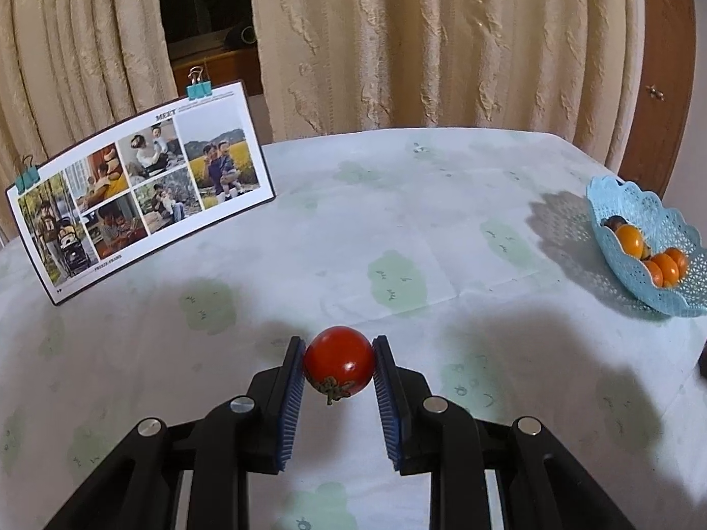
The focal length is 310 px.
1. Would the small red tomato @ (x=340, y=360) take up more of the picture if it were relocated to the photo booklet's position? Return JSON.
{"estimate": "no"}
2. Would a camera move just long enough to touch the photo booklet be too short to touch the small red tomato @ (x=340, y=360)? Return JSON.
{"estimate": "no"}
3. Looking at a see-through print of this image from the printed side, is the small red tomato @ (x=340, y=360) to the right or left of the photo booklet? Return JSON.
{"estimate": "right"}
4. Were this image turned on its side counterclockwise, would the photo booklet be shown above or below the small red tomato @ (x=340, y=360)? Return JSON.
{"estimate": "below"}
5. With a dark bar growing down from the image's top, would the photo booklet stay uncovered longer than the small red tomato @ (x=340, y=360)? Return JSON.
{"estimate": "no"}
